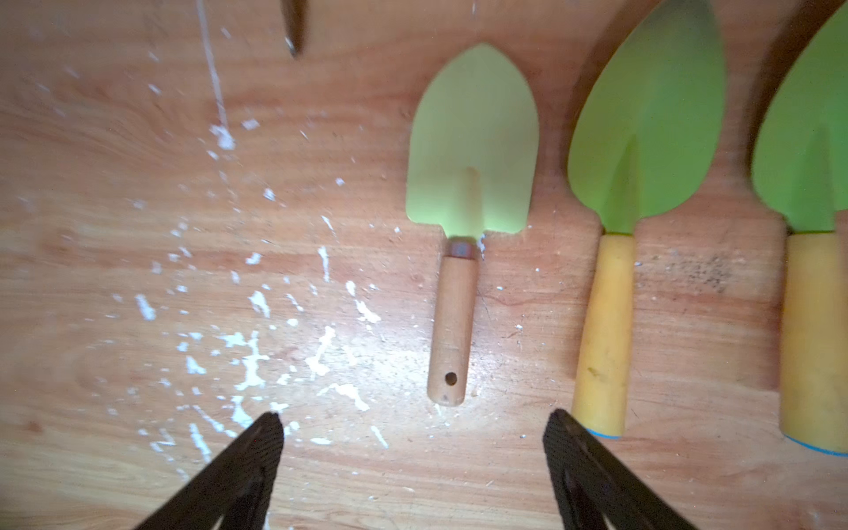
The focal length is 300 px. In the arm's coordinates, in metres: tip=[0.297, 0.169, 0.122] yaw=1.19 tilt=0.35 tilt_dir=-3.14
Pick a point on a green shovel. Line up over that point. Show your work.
Green shovel: at (649, 122)
Going straight down, the gripper lands at: (435, 332)
Gap right in the picture ~ 0.113 m
Gap up in the picture ~ 0.110 m
Picture right, in the arm's axes = (cos(yaw), sin(yaw)) = (cos(1.19), sin(1.19)) = (0.372, 0.928)
Picture up, in the arm's axes = (-sin(yaw), cos(yaw)) = (-0.928, 0.372)
Move = gap right * picture right + gap up * picture up = 0.113 * (0.372, 0.928) + 0.110 * (-0.928, 0.372) = (-0.060, 0.146) m
New position = tip + move = (0.297, 0.169) + (-0.060, 0.146) = (0.237, 0.315) m
Distance to move = sqrt((-0.060)**2 + 0.146**2) = 0.158 m
Lined up to begin with (within 0.02 m)? 0.158 >= 0.02, so no
